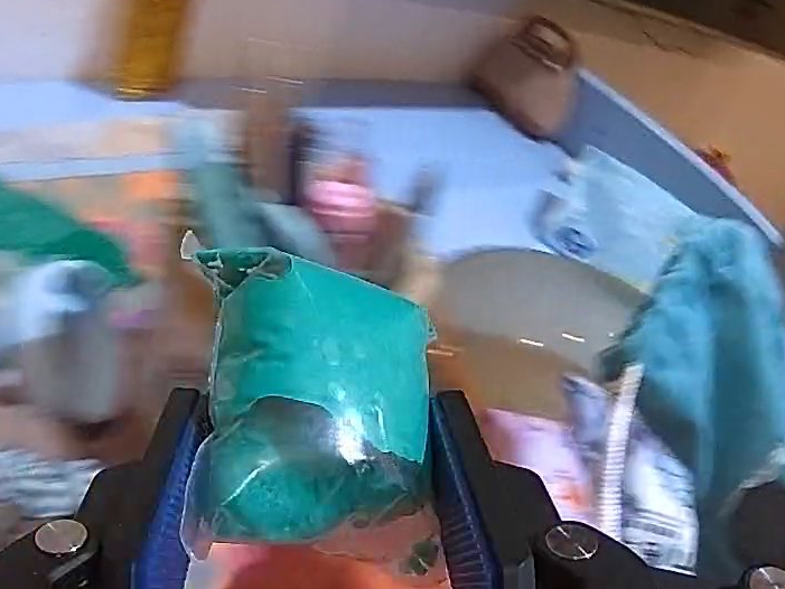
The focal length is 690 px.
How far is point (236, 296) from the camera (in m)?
0.116
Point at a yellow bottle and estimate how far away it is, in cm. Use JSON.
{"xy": [155, 17], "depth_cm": 47.4}
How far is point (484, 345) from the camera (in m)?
0.357
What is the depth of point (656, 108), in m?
0.935
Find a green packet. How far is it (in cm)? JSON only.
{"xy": [317, 381], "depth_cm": 9.8}
